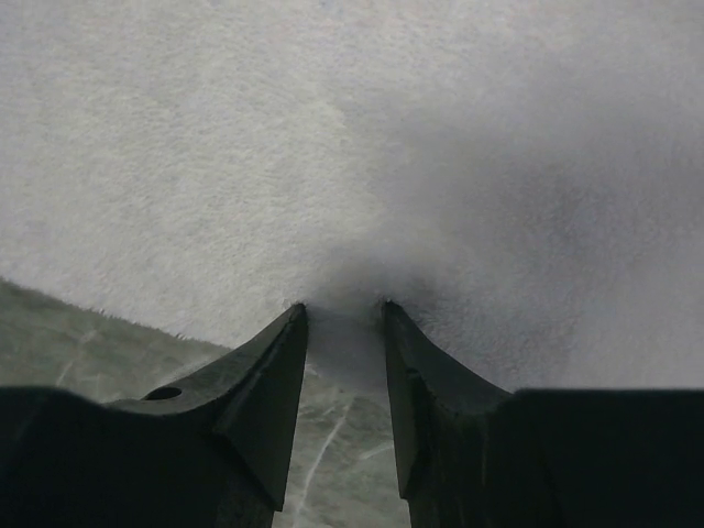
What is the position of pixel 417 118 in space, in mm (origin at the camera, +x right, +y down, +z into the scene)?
(17, -42, 127)

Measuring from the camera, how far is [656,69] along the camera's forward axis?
11.4 centimetres

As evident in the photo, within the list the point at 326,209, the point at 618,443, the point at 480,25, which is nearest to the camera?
the point at 618,443

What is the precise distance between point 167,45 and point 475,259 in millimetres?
116

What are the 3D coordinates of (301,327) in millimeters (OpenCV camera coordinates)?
(-19, 22, 143)

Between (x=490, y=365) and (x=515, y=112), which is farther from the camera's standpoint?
(x=490, y=365)

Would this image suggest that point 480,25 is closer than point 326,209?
Yes

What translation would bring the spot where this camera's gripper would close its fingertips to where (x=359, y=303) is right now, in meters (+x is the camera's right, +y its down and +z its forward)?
(0.005, -0.004, 0.008)

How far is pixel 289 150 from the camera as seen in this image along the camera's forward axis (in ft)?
0.446

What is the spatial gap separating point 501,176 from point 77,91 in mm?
136

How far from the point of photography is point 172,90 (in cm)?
13.3

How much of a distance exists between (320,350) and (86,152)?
108mm

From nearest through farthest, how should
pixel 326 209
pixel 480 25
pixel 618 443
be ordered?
1. pixel 618 443
2. pixel 480 25
3. pixel 326 209

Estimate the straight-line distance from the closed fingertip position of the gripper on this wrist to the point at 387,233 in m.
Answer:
0.032

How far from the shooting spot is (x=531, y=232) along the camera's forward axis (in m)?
0.138

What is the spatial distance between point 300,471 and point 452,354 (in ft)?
0.317

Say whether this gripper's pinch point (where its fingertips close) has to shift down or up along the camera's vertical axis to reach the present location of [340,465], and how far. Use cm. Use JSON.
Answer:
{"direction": "down", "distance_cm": 7.4}

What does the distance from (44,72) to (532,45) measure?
0.484 ft

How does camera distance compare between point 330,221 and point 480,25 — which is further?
point 330,221

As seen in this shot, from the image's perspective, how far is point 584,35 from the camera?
0.370 ft

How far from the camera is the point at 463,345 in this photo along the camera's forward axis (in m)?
0.159

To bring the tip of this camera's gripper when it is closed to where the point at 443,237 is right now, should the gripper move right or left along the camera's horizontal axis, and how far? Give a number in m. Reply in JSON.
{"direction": "right", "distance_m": 0.033}

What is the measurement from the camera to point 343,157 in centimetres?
13.5

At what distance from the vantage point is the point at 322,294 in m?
0.157

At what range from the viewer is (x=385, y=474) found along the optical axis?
194mm

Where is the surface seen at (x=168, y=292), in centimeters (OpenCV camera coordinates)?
(-7.4, 1.2, 16.6)
